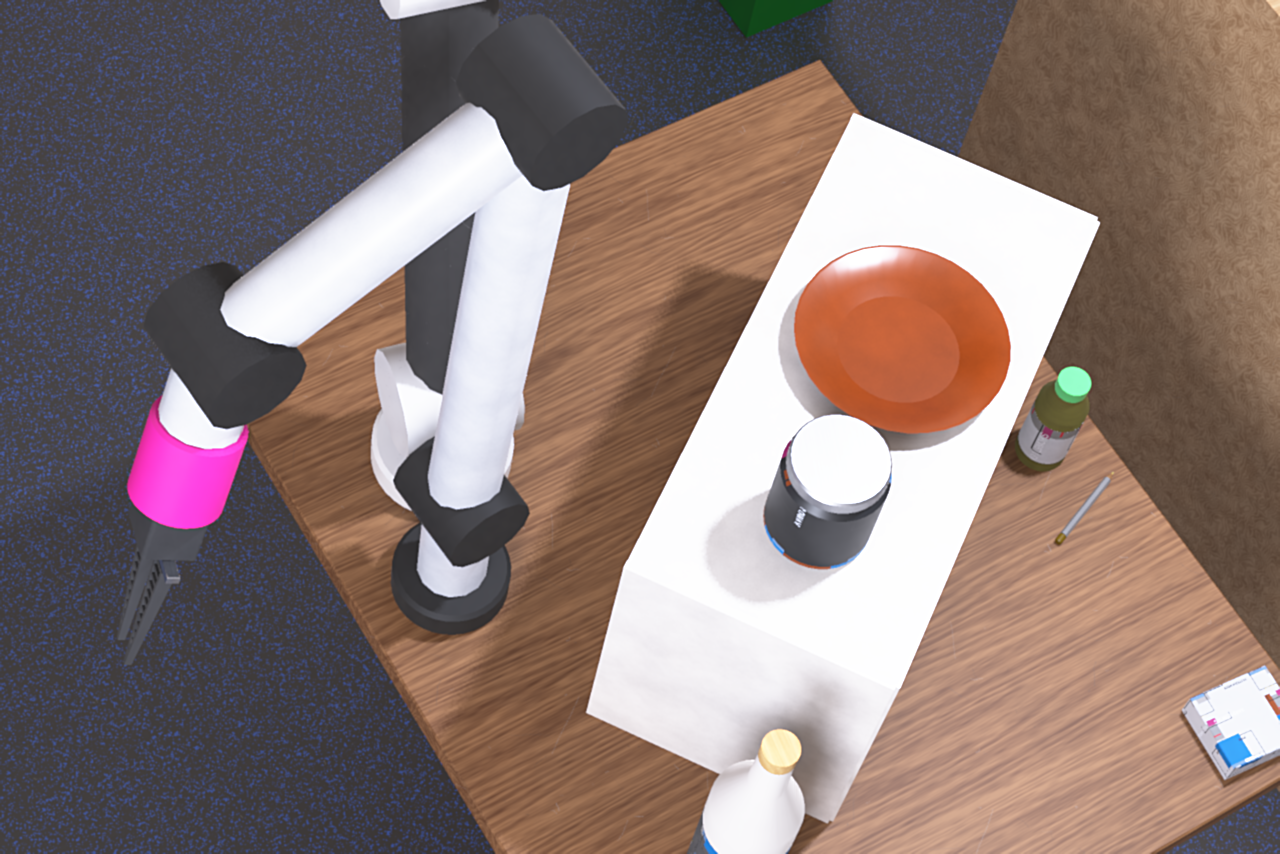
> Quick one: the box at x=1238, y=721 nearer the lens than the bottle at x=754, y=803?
no
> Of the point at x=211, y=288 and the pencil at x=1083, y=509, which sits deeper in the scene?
It would be the pencil at x=1083, y=509.
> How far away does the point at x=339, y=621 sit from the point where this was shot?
Its depth is about 3.1 metres.
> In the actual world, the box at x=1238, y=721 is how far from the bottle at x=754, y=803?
Around 0.5 metres.
